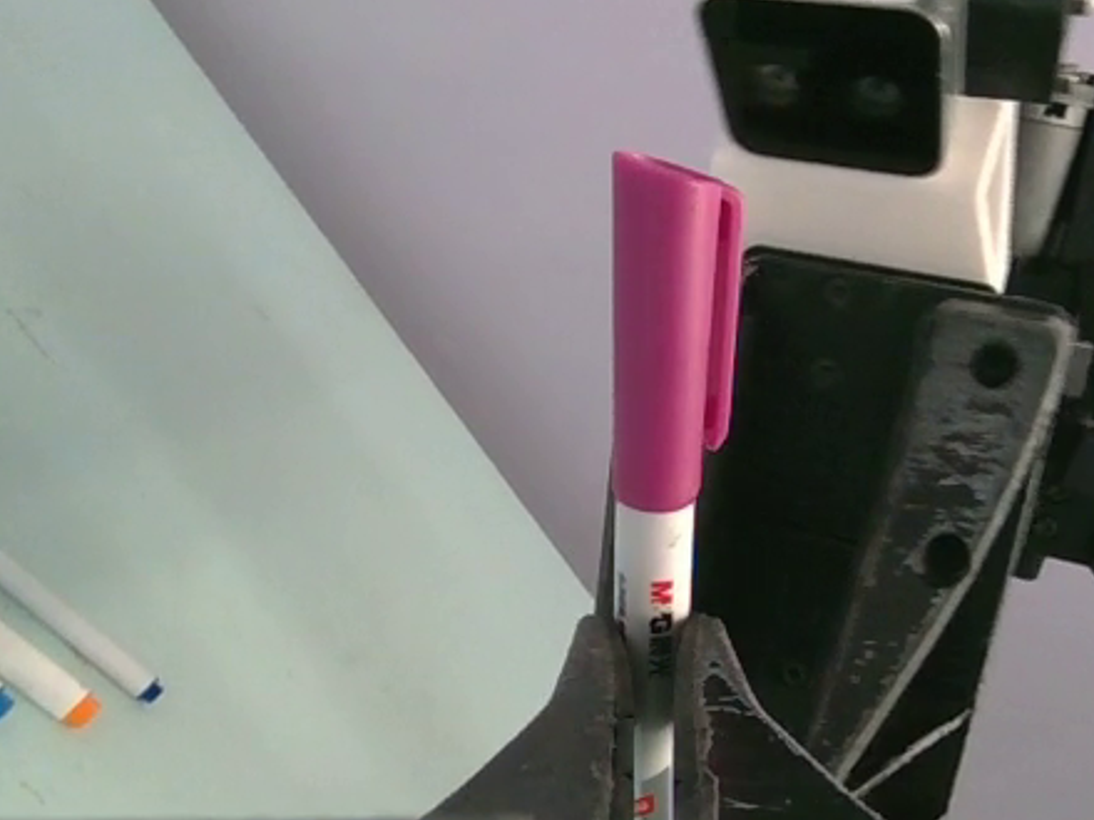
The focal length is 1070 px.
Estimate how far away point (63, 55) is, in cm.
53.6
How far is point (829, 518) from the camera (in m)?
0.20
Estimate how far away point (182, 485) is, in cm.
44.7
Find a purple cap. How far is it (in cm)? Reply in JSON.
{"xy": [672, 205], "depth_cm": 10.7}
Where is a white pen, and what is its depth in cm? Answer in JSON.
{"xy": [123, 669], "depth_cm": 36.8}
